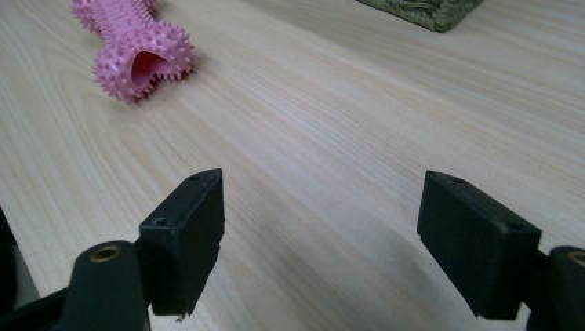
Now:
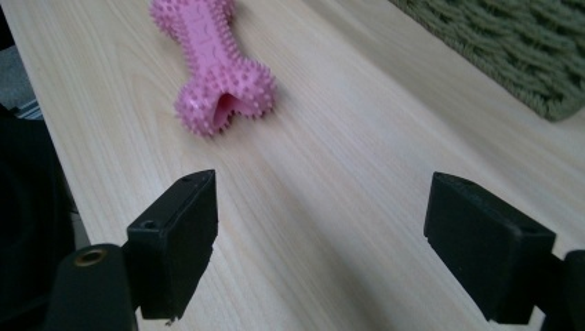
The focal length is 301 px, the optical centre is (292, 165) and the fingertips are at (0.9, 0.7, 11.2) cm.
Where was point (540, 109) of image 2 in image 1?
[429, 24]
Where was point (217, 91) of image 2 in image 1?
[132, 50]
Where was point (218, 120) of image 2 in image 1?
[138, 80]
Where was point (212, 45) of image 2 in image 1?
[127, 18]
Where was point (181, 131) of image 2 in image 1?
[107, 105]
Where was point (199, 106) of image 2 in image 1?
[114, 63]
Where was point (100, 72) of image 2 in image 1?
[26, 74]
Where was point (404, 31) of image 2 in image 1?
out of view
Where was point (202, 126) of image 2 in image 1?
[120, 83]
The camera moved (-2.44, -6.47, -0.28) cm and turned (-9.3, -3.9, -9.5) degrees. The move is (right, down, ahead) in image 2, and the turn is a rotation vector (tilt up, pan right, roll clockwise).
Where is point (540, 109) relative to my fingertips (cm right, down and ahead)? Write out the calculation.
Same point in image 1: (429, 24)
Lens distortion: small
With the camera's turn undone = (429, 24) rotated by (9.3, 3.9, 9.5) degrees = (498, -17)
Shift in y = -17 − 109 = -126 px
Pixels from centre = -17 − 165 = -182 px
Depth = (focal length × move down − pixels from centre × move ahead) ÷ shift = (301 × (-6.47) − (-182) × (-0.28)) ÷ (-126) = (-1947.47 − 50.96) ÷ (-126) = -1998.43 ÷ (-126) = 15.9 cm
Right of the camera ≈ 13.3 cm
Down from the camera ≈ -3.0 cm
From the fingertips = (right, down, depth) − fingertips = (13.3, -3.0, 15.9) − (0.9, 0.7, 11.2) = (12.4, -3.7, 4.7) cm
Between the fingers? no
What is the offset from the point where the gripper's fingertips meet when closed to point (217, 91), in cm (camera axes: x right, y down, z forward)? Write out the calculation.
Same point in image 1: (132, 50)
Lens distortion: small
With the camera's turn undone = (132, 50) rotated by (9.3, 3.9, 9.5) degrees = (171, -31)
Shift in y = -31 − 91 = -122 px
Pixels from centre = -31 − 165 = -196 px
Depth = (focal length × move down − pixels from centre × move ahead) ÷ shift = (301 × (-6.47) − (-196) × (-0.28)) ÷ (-122) = (-1947.47 − 54.88) ÷ (-122) = -2002.35 ÷ (-122) = 16.4 cm
Right of the camera = (x − centre x) × depth ÷ focal length = (217 − 292) × 16.4 ÷ 301 = -4.1 cm
Down from the camera = (y − centre y) × depth ÷ focal length = (91 − 165) × 16.4 ÷ 301 = -4.0 cm
From the fingertips = (right, down, depth) − fingertips = (-4.1, -4.0, 16.4) − (0.9, 0.7, 11.2) = (-5.0, -4.7, 5.2) cm
Between the fingers? no
